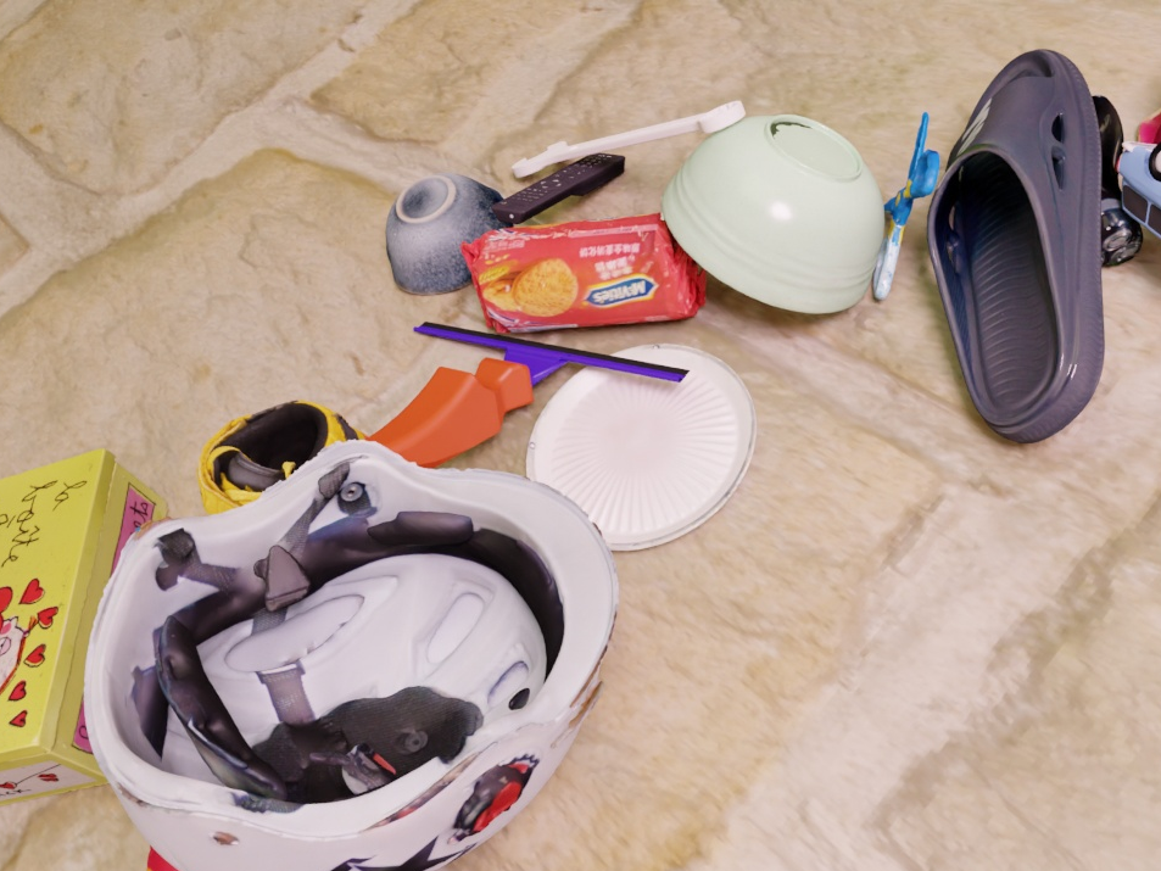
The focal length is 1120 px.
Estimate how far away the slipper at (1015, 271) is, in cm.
67.5
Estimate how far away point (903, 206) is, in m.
0.72
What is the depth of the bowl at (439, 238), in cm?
87.8
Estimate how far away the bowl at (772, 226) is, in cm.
71.9
